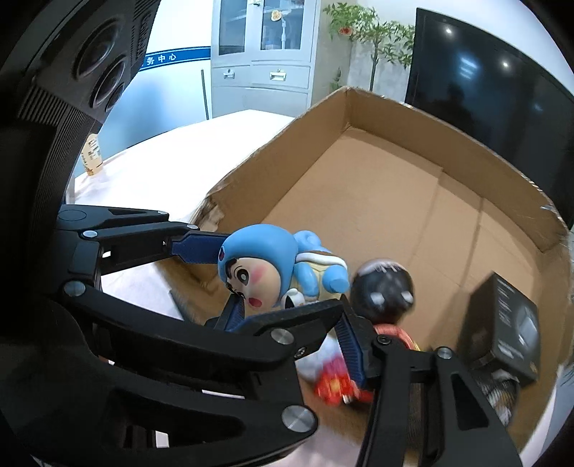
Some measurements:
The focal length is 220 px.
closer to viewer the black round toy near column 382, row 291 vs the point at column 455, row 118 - the black round toy near column 382, row 291
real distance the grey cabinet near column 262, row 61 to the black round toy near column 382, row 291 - 47.9 inches
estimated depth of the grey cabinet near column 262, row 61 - 34.7 inches
